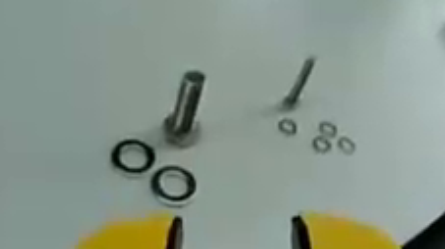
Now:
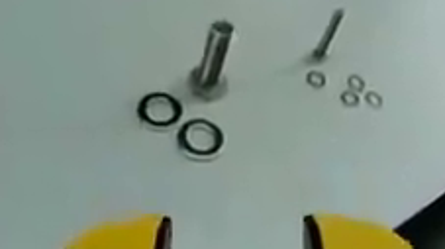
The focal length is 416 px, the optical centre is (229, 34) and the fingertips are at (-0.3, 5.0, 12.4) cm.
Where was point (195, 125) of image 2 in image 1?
[168, 172]
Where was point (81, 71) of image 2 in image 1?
[56, 116]
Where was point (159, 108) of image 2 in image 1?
[133, 155]
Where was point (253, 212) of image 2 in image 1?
out of view
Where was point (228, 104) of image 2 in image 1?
[201, 151]
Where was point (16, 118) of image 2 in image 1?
out of view
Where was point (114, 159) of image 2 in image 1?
[88, 204]
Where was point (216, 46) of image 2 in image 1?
[188, 94]
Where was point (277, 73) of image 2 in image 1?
[249, 121]
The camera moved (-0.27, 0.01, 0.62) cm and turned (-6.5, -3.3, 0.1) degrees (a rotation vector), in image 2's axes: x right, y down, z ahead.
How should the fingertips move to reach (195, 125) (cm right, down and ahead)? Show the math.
In image 1: (168, 172)
Lens distortion: small
Corrected for the turn = (168, 172) rotated by (6.5, 3.3, -0.1) degrees = (194, 121)
Disparity in y = 121 − 125 = -4 px, too small to triangulate
Depth by eye ≈ 32.4 cm
Right of the camera = (x − centre x) × depth ÷ focal length = (195 − 229) × 32.4 ÷ 416 = -2.6 cm
Down from the camera = (y − centre y) × depth ÷ focal length = (125 − 34) × 32.4 ÷ 416 = 7.1 cm
From the fingertips = (right, down, depth) − fingertips = (-2.6, 7.1, 32.4) − (-0.3, 5.0, 12.4) = (-2.3, 2.1, 20.0) cm
Would closing now pinch that exact spot? no
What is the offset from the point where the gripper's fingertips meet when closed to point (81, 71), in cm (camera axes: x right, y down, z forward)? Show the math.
In image 1: (56, 116)
Lens distortion: too large to triangulate
Depth by eye ≈ 33.6 cm
Right of the camera ≈ -12.6 cm
Down from the camera ≈ 3.2 cm
From the fingertips = (right, down, depth) − fingertips = (-12.6, 3.2, 33.6) − (-0.3, 5.0, 12.4) = (-12.3, -1.8, 21.2) cm
Would closing now pinch that exact spot? no
